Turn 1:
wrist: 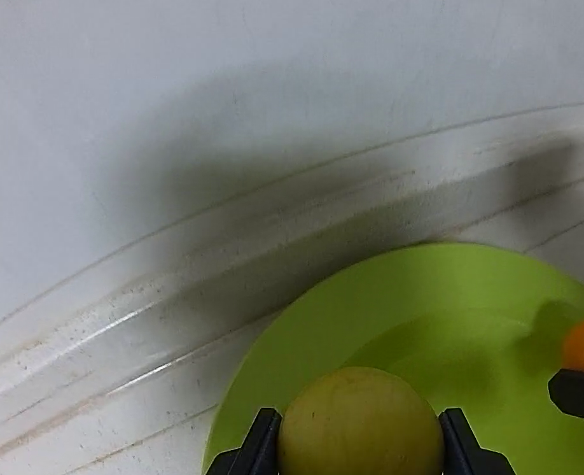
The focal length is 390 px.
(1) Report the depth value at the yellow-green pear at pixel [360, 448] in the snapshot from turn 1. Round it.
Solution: 0.08 m
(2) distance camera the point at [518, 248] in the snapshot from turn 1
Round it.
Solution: 0.19 m
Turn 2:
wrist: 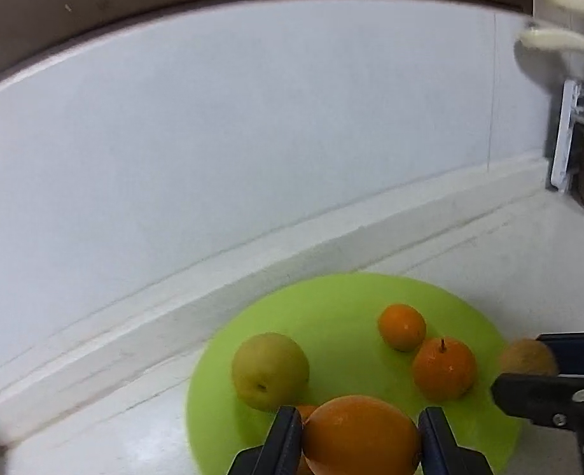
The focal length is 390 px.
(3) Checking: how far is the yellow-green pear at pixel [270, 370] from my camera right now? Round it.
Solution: 0.22 m
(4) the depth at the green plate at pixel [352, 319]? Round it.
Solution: 0.30 m
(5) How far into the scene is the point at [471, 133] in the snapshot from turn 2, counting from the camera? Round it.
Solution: 0.39 m
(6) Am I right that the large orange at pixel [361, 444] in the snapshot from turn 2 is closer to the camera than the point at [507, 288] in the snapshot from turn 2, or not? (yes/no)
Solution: Yes
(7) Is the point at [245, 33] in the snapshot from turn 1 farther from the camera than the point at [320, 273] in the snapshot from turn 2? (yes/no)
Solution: No
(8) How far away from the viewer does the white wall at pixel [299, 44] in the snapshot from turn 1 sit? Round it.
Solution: 0.11 m
